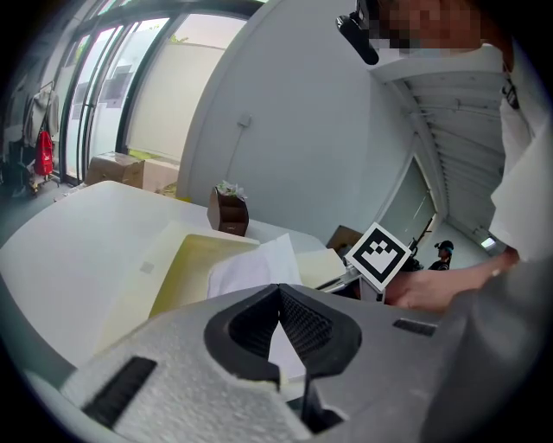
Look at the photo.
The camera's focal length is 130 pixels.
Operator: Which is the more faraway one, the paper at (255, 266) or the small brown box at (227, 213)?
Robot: The small brown box.
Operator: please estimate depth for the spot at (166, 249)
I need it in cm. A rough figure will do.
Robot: 20 centimetres.
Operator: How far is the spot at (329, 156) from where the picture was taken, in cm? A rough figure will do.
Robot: 106 centimetres.
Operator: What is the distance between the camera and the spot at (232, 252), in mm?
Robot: 314 millimetres.
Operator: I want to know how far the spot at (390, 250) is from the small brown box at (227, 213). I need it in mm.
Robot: 408 millimetres.
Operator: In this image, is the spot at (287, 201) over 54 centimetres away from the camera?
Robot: Yep.
